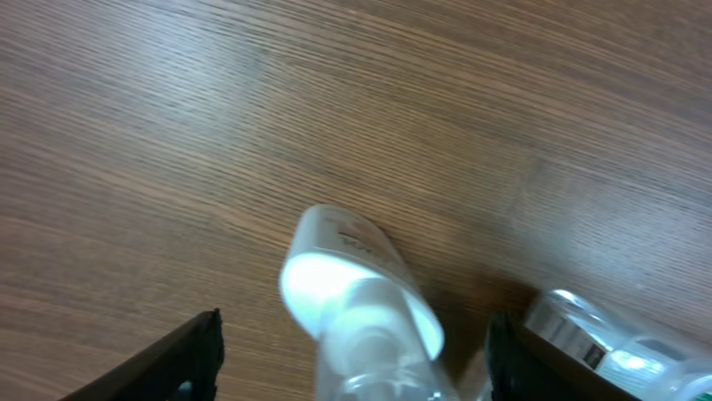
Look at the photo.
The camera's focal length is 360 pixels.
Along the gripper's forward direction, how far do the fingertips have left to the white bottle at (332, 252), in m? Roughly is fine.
Approximately 0.03 m.
